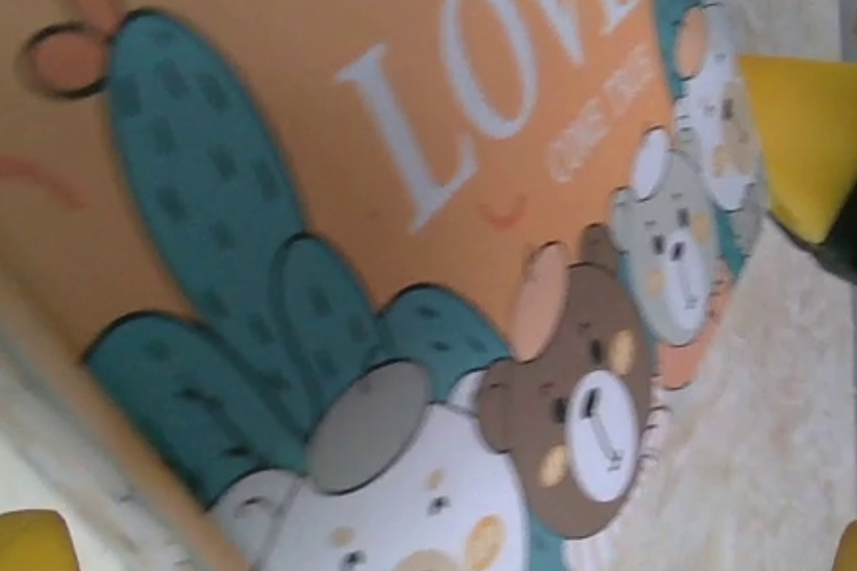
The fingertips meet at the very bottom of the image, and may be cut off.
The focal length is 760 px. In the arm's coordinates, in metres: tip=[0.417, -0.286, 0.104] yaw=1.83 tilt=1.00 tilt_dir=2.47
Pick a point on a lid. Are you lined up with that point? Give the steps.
Lid: pixel (421, 197)
Going straight down, the gripper lands at: (386, 539)
Error right in the image ≈ 0.005 m
Error up in the image ≈ 0.046 m
Image right, in the arm's axes = (cos(yaw), sin(yaw)) = (cos(1.83), sin(1.83)) = (-0.256, 0.967)
Image up, in the arm's axes = (-sin(yaw), cos(yaw)) = (-0.967, -0.256)
Move = error right × image right + error up × image up = 0.005 × (-0.256, 0.967) + 0.046 × (-0.967, -0.256) = (-0.046, -0.007) m
New position = tip + move = (0.417, -0.286) + (-0.046, -0.007) = (0.371, -0.293) m
Distance to move = √((-0.046)² + (-0.007)²) = 0.047 m
Lined up (within 0.02 m)? 0.047 ≥ 0.02, so no
